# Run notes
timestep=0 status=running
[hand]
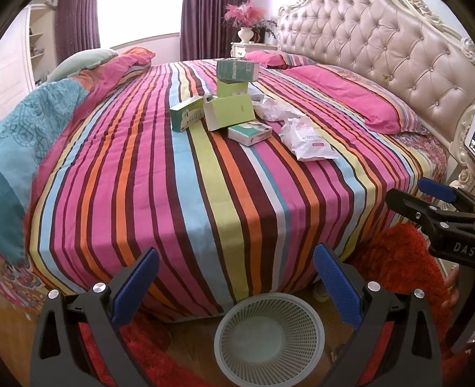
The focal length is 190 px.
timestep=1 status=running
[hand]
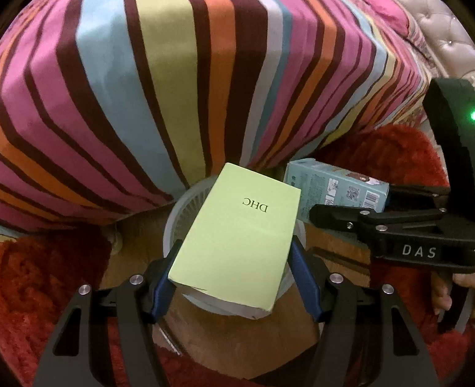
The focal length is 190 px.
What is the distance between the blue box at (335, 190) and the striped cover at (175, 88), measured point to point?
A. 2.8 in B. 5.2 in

B

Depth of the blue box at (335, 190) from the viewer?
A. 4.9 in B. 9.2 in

A

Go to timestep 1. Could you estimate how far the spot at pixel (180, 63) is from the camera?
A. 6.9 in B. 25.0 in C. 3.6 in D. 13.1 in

C

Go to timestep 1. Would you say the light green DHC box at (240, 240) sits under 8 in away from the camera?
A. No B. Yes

B

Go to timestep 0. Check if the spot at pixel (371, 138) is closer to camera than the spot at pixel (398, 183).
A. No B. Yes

A

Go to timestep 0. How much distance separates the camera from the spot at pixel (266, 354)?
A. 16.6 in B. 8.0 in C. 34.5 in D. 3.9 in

A

